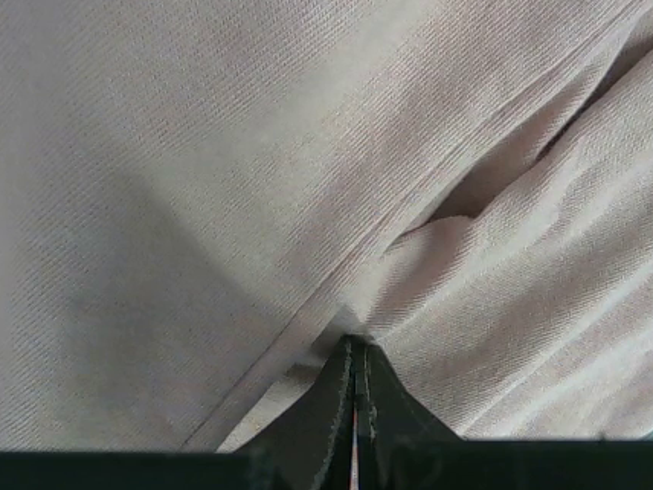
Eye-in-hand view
<question>camera to the surface at (8, 6) distance pls
Give it in metres.</question>
<answer>It's 0.098 metres away.</answer>
<question>distance camera the surface at (263, 121)
Give it in metres.</question>
<answer>The surface at (263, 121) sits about 0.112 metres away.</answer>
<question>Q: distance between the surface at (267, 92) and the surface at (263, 121)? Give it in metres.</question>
<answer>Around 0.006 metres, point to point.</answer>
<question>Checking: how far is the surface at (168, 238) from my camera right now? Give it in metres.</question>
<answer>About 0.122 metres from the camera.</answer>
